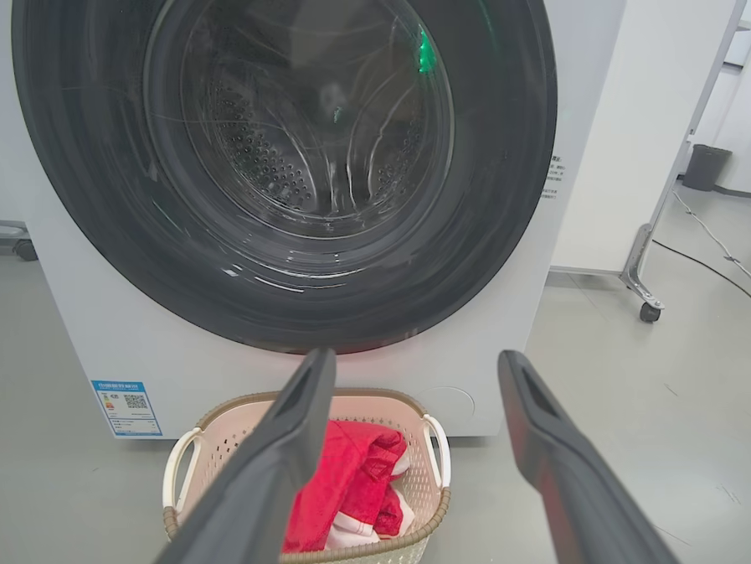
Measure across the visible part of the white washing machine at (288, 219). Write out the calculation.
Actual size ~ 55.2 cm
Edge pixels: (25, 219), (561, 219)
Apparent size = 561 - 25 = 536 px
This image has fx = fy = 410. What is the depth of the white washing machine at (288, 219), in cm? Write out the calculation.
Distance from the camera = focal length * actual size / apparent size = 410 * 55.2 / 536 = 42.2 cm
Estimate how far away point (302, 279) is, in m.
0.448
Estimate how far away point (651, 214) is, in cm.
105.1
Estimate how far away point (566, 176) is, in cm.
43.5
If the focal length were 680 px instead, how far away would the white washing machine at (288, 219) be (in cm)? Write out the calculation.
Distance from the camera = focal length * actual size / apparent size = 680 * 55.2 / 536 = 70.0 cm
